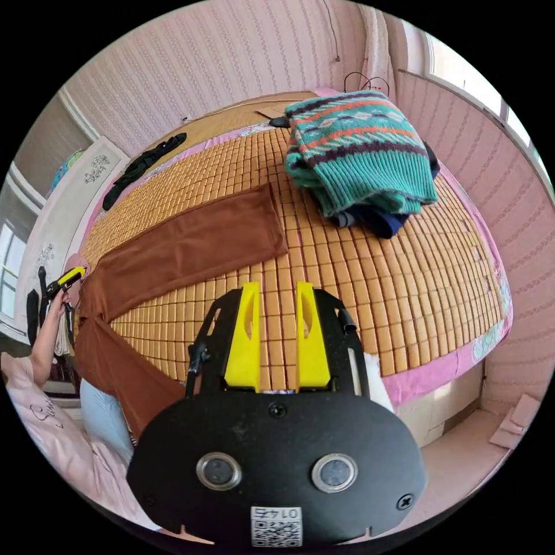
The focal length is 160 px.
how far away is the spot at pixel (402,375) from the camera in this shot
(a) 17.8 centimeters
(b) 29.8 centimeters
(a)
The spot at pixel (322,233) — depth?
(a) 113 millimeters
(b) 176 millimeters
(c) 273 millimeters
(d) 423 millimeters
(c)
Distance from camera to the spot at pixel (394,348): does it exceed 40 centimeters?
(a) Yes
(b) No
(b)
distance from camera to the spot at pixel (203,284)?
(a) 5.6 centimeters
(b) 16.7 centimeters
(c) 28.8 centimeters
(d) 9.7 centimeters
(c)
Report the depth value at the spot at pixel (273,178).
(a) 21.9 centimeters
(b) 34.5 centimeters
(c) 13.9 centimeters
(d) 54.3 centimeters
(b)
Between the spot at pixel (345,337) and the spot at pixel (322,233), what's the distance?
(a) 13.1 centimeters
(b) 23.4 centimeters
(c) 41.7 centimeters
(b)
